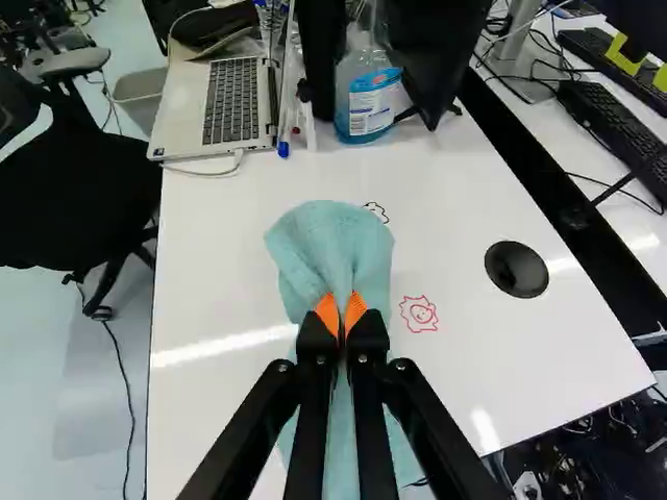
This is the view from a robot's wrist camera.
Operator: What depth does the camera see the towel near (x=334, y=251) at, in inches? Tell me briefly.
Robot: The towel near (x=334, y=251) sits 8 inches from the camera.
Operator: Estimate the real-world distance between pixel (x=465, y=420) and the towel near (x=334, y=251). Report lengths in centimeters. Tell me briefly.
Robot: A straight line from pixel (x=465, y=420) to the towel near (x=334, y=251) would be 24 centimeters long.
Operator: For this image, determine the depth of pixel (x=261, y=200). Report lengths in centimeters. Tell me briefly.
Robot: Pixel (x=261, y=200) is at a depth of 41 centimeters.
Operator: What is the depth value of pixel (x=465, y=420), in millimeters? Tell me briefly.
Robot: In camera coordinates, pixel (x=465, y=420) has a depth of 272 millimeters.
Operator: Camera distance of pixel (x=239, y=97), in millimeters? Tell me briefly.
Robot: From the lens, pixel (x=239, y=97) is about 507 millimeters away.
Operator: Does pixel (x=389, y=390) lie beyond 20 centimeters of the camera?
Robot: No
